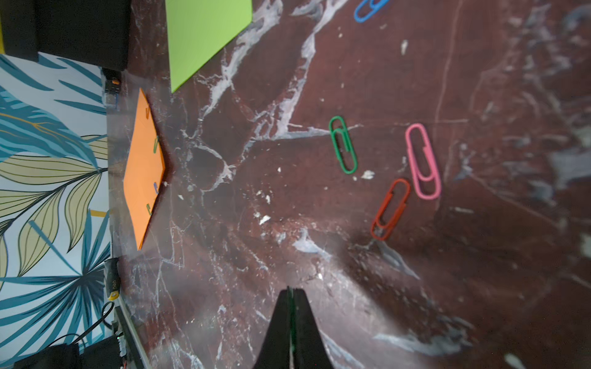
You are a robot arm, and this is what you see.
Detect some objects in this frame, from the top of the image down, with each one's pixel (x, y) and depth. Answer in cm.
1. lime green paper: [197, 29], 19.6 cm
2. green paper clip: [348, 147], 10.2 cm
3. orange paper: [145, 168], 31.9 cm
4. pink paper clip: [416, 175], 8.3 cm
5. red paper clip: [387, 228], 9.2 cm

